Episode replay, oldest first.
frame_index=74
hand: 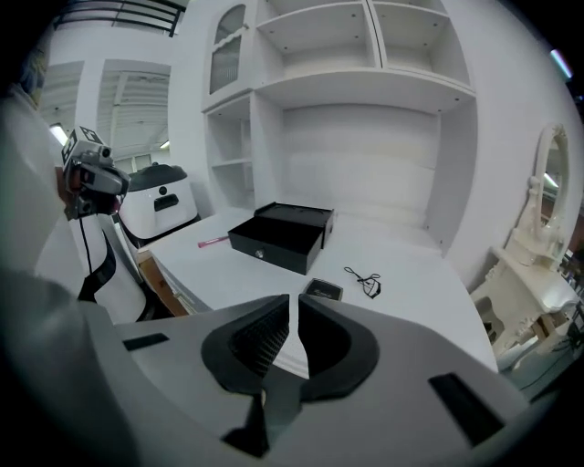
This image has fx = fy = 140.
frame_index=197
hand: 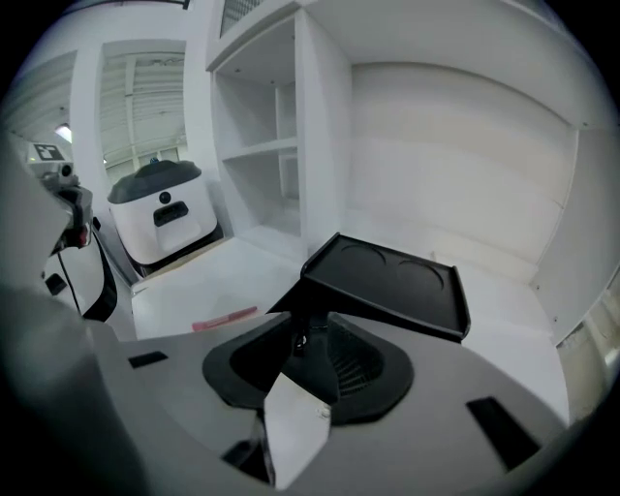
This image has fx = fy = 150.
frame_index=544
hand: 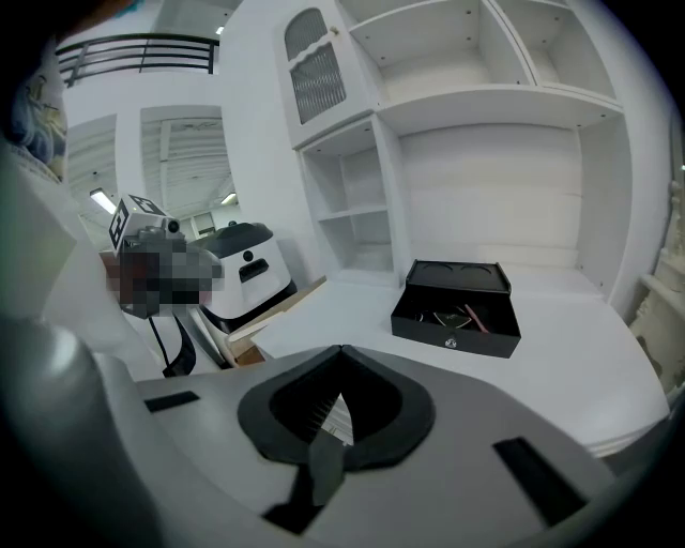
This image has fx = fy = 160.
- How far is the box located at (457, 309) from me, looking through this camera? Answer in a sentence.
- The distance between the lens and the box located at (457, 309) is 33.3 cm.
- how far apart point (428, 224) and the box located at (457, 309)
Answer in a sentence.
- Going straight from point (428, 224) to the box located at (457, 309) covers 37.1 cm.
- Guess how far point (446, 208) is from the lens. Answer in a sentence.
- From where the picture was taken, point (446, 208) is about 51.4 cm away.
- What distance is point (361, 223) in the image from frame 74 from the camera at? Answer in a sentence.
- Looking through the camera, point (361, 223) in the image from frame 74 is about 54.0 cm away.
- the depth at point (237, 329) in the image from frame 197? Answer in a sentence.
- Measured from the camera, point (237, 329) in the image from frame 197 is 7.5 cm away.
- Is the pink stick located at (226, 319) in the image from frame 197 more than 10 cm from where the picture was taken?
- Yes
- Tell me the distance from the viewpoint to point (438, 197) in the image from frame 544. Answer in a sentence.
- The range from the camera to point (438, 197) in the image from frame 544 is 51.6 cm.
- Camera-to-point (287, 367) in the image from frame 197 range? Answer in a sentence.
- The range from the camera to point (287, 367) in the image from frame 197 is 15.9 cm.
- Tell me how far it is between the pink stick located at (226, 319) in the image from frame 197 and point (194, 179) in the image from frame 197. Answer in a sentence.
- The direct distance between the pink stick located at (226, 319) in the image from frame 197 and point (194, 179) in the image from frame 197 works out to 72.6 cm.
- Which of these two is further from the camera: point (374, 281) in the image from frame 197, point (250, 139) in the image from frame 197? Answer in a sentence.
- Given point (374, 281) in the image from frame 197 and point (250, 139) in the image from frame 197, the farther one from the lens is point (250, 139) in the image from frame 197.
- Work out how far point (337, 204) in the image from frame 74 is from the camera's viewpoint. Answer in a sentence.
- Relative to the camera, point (337, 204) in the image from frame 74 sits at a depth of 62.8 cm.
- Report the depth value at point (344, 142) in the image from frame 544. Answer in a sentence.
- Looking through the camera, point (344, 142) in the image from frame 544 is about 45.9 cm away.
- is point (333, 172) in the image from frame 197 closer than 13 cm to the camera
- No
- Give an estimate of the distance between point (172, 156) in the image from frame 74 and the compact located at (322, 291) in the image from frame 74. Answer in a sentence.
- The vector from point (172, 156) in the image from frame 74 to the compact located at (322, 291) in the image from frame 74 has a length of 181.9 cm.
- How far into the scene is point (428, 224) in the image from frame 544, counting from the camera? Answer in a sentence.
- Point (428, 224) in the image from frame 544 appears at a camera distance of 57.6 cm.
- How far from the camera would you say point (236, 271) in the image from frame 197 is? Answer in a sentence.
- Judging by eye, point (236, 271) in the image from frame 197 is 32.3 cm from the camera.
